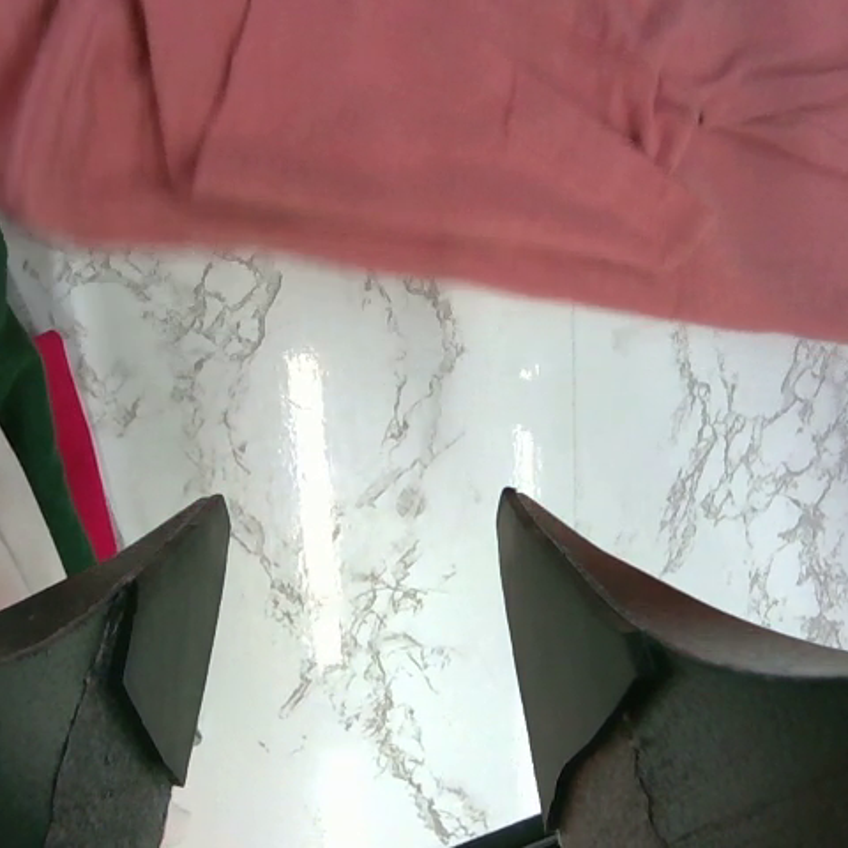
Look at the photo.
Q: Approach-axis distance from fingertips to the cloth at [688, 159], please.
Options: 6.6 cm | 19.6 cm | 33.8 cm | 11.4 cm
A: 19.6 cm
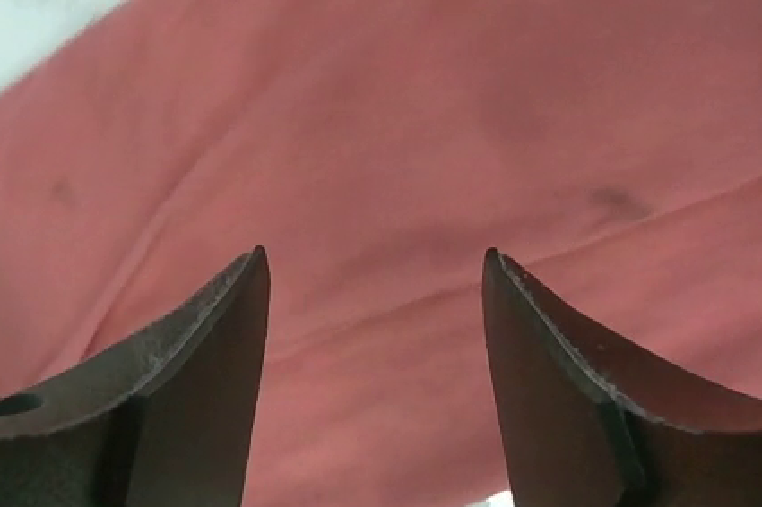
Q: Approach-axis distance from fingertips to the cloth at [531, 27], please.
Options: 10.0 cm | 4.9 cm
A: 10.0 cm
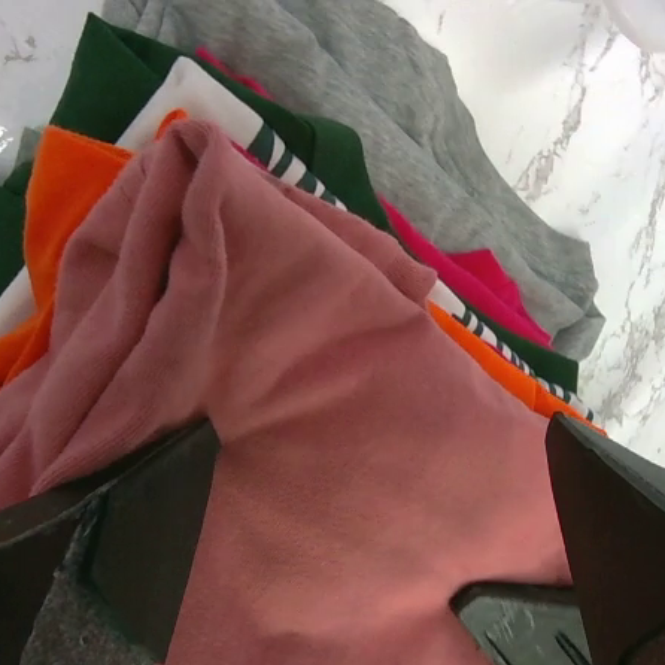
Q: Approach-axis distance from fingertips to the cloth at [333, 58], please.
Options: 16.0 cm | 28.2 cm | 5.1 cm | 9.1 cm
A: 16.0 cm
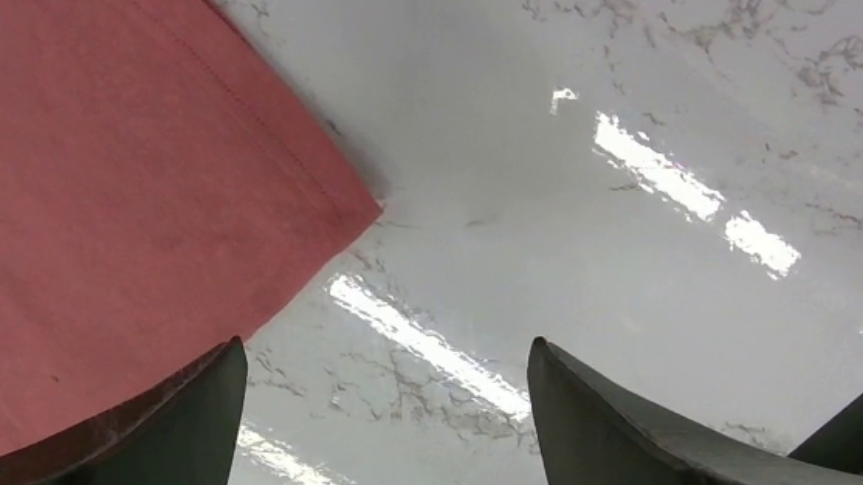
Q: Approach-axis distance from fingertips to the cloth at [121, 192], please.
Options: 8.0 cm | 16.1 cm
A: 8.0 cm
